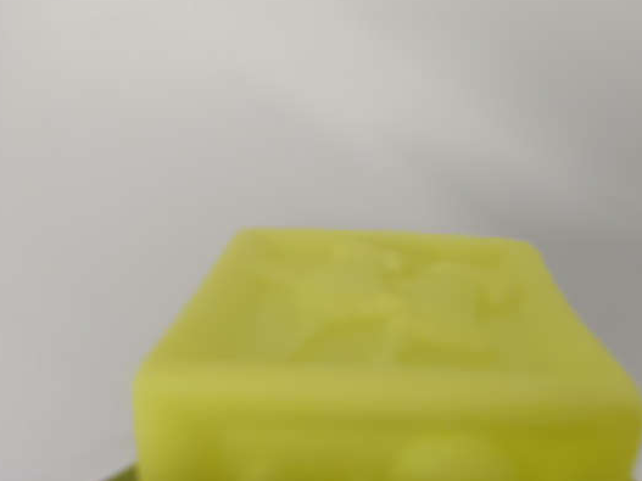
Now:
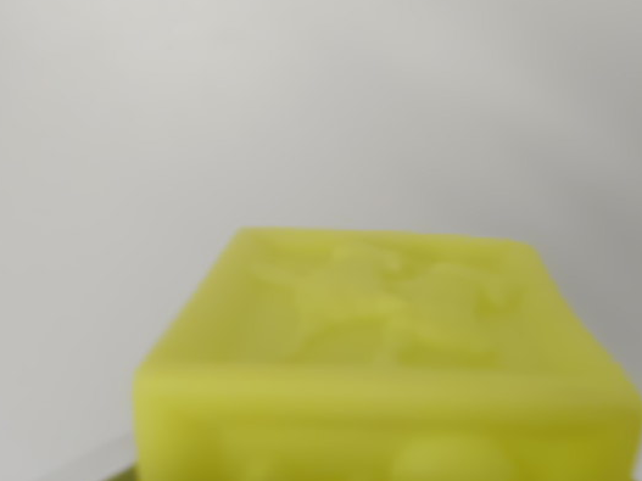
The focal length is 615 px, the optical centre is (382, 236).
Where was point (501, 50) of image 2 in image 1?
[580, 43]
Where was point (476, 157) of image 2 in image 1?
[535, 215]
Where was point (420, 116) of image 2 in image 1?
[446, 150]
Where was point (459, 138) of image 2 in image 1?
[508, 185]
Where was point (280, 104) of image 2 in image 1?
[219, 131]
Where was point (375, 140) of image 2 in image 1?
[373, 189]
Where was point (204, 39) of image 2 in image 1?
[89, 26]
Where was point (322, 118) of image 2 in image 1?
[286, 154]
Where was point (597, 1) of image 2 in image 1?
out of view
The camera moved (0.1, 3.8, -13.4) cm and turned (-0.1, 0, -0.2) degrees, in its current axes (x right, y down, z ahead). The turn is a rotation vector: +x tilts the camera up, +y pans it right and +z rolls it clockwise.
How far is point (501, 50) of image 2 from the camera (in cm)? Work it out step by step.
Match in image 1: (580, 43)
Lens distortion: small
Corrected for the turn = (580, 43) rotated by (0.1, 0, 0.2) degrees = (581, 43)
Shift in x = 581 - 501 = 80 px
Pixels from centre = 581 - 382 = 199 px
Depth = (focal length × move right - pixels from centre × move ahead) / shift = (615 × 0.1 - 199 × (-13.4)) / 80 = (61.5 - (-2666.6)) / 80 = 2728.1 / 80 = 34.1 cm
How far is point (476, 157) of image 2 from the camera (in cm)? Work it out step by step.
Match in image 1: (535, 215)
Lens distortion: small
Corrected for the turn = (535, 215) rotated by (0.1, 0, 0.2) degrees = (535, 214)
Shift in x = 535 - 476 = 59 px
Pixels from centre = 535 - 382 = 153 px
Depth = (focal length × move right - pixels from centre × move ahead) / shift = (615 × 0.1 - 153 × (-13.4)) / 59 = (61.5 - (-2050.2)) / 59 = 2111.7 / 59 = 35.8 cm
